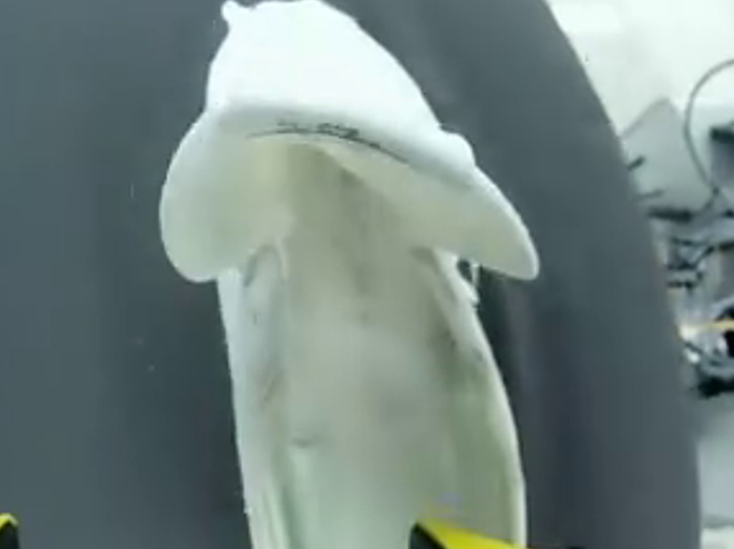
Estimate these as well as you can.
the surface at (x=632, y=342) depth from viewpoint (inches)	9.9
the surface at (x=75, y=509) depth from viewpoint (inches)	7.7
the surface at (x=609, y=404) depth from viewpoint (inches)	9.5
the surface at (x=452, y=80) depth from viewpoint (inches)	10.8
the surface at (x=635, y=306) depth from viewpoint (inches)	10.1
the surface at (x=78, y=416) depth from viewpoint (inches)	8.1
